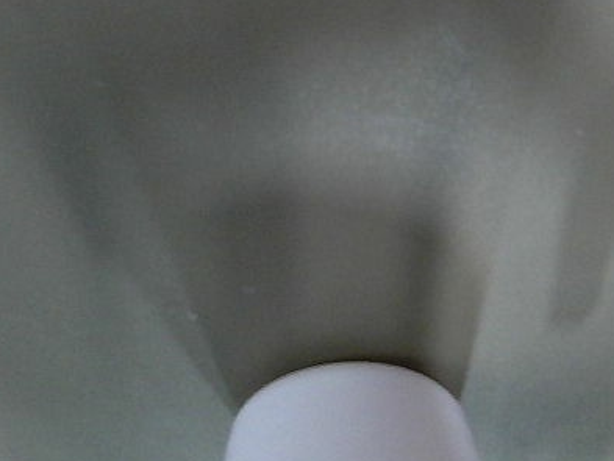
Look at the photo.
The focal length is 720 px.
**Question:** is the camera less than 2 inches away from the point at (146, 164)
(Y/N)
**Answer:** N

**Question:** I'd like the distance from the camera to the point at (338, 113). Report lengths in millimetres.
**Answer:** 116 millimetres

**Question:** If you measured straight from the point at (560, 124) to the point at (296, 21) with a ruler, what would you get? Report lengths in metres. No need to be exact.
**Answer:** 0.05 metres

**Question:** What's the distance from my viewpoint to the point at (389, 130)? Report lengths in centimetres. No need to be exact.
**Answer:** 12 centimetres

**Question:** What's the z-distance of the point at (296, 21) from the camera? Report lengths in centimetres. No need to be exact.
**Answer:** 10 centimetres

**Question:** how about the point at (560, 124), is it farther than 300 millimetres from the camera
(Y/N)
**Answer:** N

